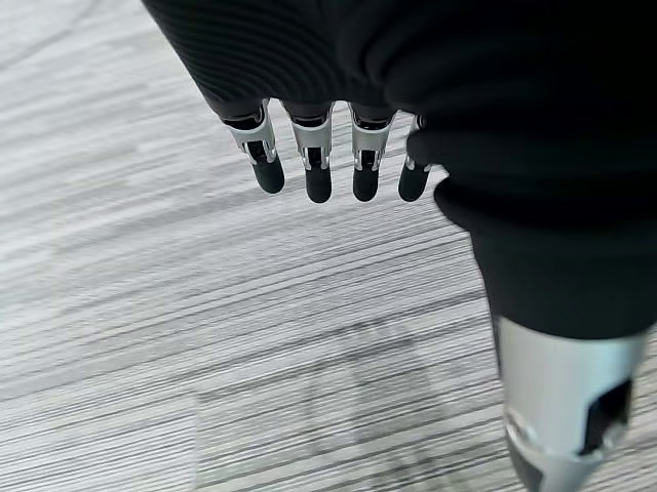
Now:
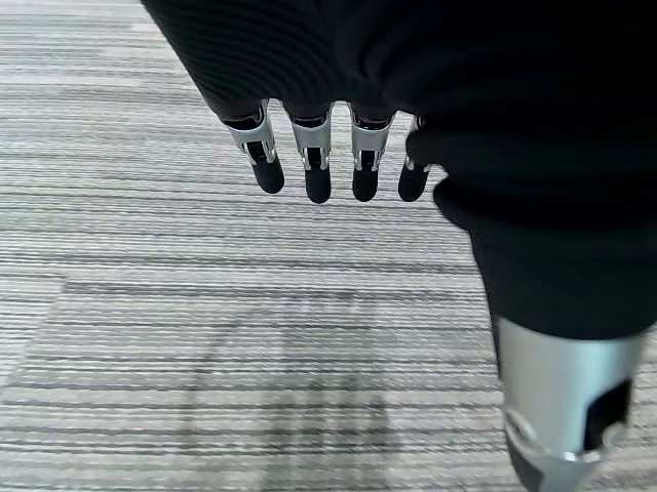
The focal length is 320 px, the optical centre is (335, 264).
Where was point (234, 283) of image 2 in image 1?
[322, 356]
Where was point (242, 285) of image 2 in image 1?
[329, 356]
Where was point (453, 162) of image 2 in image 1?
on the gripper
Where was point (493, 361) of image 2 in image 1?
hidden
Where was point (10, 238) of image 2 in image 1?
[139, 372]
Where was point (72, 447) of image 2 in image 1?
out of view
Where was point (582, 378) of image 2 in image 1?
on the gripper
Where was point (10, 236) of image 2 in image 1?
[138, 370]
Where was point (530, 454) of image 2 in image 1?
on the gripper
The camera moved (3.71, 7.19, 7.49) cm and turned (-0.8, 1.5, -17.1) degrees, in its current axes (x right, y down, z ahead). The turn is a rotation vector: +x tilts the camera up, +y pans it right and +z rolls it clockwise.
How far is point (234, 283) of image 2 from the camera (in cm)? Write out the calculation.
Same point in image 1: (322, 356)
Lens distortion: small
With the camera's turn undone = (322, 356) rotated by (0.8, -1.5, 17.1) degrees = (288, 342)
Disparity in y = 342 - 283 = 59 px
Pixels from centre = 342 - 264 = 78 px
Depth = (focal length · move down - pixels from centre · move ahead) / disparity = (320 · 7.19 - 78 · 7.49) / 59 = (2300.8 - 584.22) / 59 = 1716.58 / 59 = 29.1 cm
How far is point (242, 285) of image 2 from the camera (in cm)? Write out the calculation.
Same point in image 1: (329, 356)
Lens distortion: small
With the camera's turn undone = (329, 356) rotated by (0.8, -1.5, 17.1) degrees = (295, 344)
Disparity in y = 344 - 285 = 59 px
Pixels from centre = 344 - 264 = 80 px
Depth = (focal length · move down - pixels from centre · move ahead) / disparity = (320 · 7.19 - 80 · 7.49) / 59 = (2300.8 - 599.2) / 59 = 1701.6 / 59 = 28.8 cm
